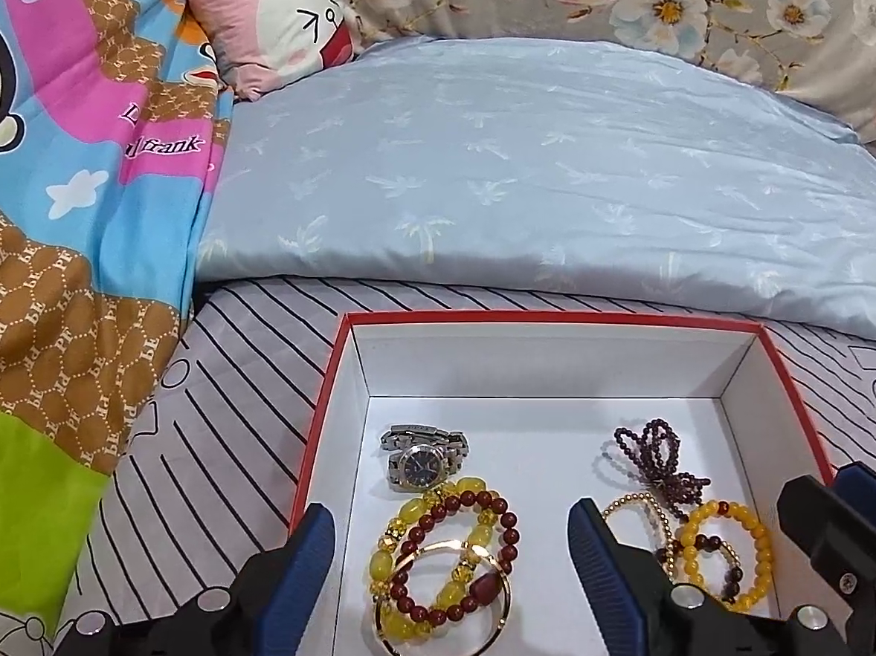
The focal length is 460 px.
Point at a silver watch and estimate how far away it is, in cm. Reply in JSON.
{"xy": [424, 456], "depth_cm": 22.0}
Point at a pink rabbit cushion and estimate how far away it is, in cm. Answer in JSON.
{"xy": [271, 20], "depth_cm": 53.8}
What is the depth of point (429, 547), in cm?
20.5
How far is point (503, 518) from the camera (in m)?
0.20
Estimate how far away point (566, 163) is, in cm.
39.0
